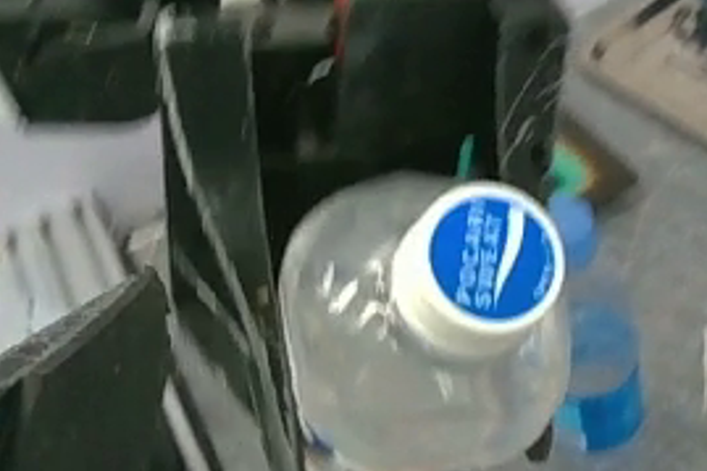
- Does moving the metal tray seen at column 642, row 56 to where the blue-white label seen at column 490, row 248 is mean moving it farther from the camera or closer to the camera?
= closer
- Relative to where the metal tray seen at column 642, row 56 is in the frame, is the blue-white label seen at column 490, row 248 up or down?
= down
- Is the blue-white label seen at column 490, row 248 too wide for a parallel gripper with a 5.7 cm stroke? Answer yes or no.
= no
